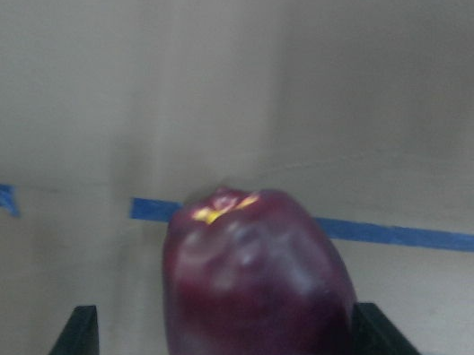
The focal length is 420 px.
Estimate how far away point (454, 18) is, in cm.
20.3
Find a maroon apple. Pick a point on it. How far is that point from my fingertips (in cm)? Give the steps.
Where the fingertips would meet: at (221, 313), depth ≈ 16.0 cm
Maroon apple: at (259, 296), depth ≈ 16.3 cm
Forward = object depth - fingertip depth = 16.3 - 16.0 = 0.3 cm
Right of the fingertips ≈ 1.5 cm
Down from the fingertips ≈ -0.6 cm
Straight-line distance = sqrt(forward^2 + right^2 + down^2) = sqrt(0.3^2 + 1.5^2 + (-0.6)^2) = 1.6 cm
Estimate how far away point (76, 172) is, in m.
0.184
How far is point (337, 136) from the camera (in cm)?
20.2
